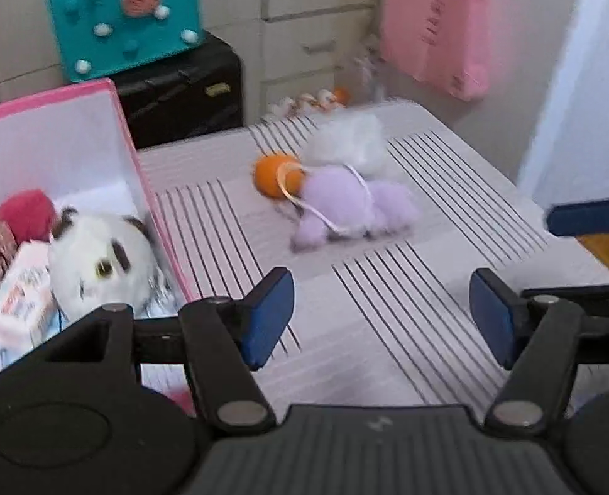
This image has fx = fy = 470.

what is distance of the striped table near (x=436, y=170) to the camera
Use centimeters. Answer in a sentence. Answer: Relative to the camera, the striped table near (x=436, y=170) sits at a depth of 47.6 centimeters.
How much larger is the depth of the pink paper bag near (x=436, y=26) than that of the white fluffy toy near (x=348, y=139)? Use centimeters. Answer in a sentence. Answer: The extra depth of the pink paper bag near (x=436, y=26) over the white fluffy toy near (x=348, y=139) is 52.4 centimeters.
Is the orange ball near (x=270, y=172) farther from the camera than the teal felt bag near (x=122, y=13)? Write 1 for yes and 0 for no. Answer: 0
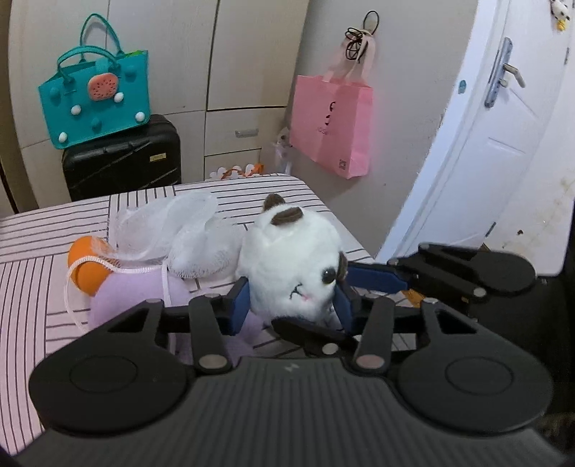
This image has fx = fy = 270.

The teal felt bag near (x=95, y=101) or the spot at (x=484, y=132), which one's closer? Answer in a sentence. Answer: Of the two, the spot at (x=484, y=132) and the teal felt bag near (x=95, y=101), the one nearest the camera is the teal felt bag near (x=95, y=101).
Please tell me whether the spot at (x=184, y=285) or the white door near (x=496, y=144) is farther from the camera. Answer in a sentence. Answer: Of the two, the spot at (x=184, y=285) and the white door near (x=496, y=144), the farther is the white door near (x=496, y=144).
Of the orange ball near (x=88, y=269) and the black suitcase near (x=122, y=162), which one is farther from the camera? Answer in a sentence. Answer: Between the black suitcase near (x=122, y=162) and the orange ball near (x=88, y=269), the object deeper in the scene is the black suitcase.
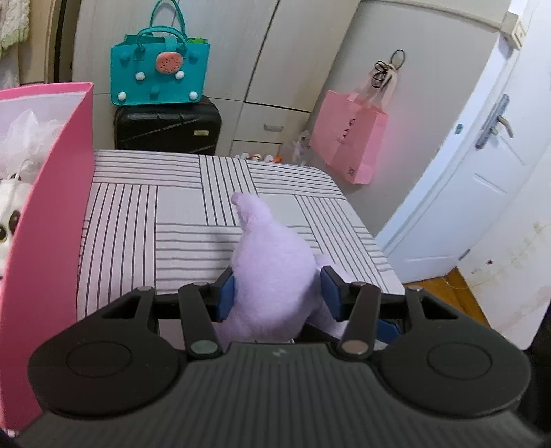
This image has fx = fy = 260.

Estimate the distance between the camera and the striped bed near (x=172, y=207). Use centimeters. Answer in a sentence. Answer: The depth of the striped bed near (x=172, y=207) is 26.5 centimeters.
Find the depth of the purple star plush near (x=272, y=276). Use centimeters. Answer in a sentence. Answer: The distance between the lens and the purple star plush near (x=272, y=276) is 13.3 centimeters.
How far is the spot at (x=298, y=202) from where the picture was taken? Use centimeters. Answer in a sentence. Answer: The estimated depth of the spot at (x=298, y=202) from the camera is 35.3 centimeters.
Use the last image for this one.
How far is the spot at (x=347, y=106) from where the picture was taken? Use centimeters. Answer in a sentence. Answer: The distance between the lens and the spot at (x=347, y=106) is 85.5 centimeters.
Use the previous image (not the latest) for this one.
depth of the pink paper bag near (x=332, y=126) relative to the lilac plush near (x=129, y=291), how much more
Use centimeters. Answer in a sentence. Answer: The range offset of the pink paper bag near (x=332, y=126) beyond the lilac plush near (x=129, y=291) is 60.9 centimeters.
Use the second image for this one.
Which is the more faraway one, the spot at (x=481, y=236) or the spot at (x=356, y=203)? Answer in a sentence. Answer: Comparing the spot at (x=481, y=236) with the spot at (x=356, y=203), the object at greater depth is the spot at (x=481, y=236).
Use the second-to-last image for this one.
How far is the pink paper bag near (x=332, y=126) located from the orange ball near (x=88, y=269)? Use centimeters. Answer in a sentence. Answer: In the real scene, the pink paper bag near (x=332, y=126) and the orange ball near (x=88, y=269) are separated by 72.1 centimeters, point to point.
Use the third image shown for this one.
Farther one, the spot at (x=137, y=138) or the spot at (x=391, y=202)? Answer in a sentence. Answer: From the camera's viewpoint, the farther of the spot at (x=137, y=138) and the spot at (x=391, y=202) is the spot at (x=391, y=202).
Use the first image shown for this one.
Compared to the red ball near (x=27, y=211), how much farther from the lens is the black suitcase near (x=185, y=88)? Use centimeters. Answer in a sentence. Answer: Along the depth axis, the black suitcase near (x=185, y=88) lies beyond the red ball near (x=27, y=211) by 54.4 centimeters.
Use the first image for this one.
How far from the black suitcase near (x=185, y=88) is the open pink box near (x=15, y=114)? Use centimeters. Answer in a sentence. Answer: A string stretched from the open pink box near (x=15, y=114) to the black suitcase near (x=185, y=88) would measure 59.4 centimeters.
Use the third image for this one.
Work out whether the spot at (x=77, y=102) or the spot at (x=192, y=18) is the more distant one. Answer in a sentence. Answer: Seen from the camera, of the spot at (x=77, y=102) and the spot at (x=192, y=18) the further one is the spot at (x=192, y=18).
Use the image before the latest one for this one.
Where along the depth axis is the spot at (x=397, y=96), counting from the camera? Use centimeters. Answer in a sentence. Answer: The depth of the spot at (x=397, y=96) is 60.2 centimeters.
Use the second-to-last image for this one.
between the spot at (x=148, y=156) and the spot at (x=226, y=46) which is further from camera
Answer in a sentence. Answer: Looking at the spot at (x=148, y=156) and the spot at (x=226, y=46), the one further back is the spot at (x=226, y=46).
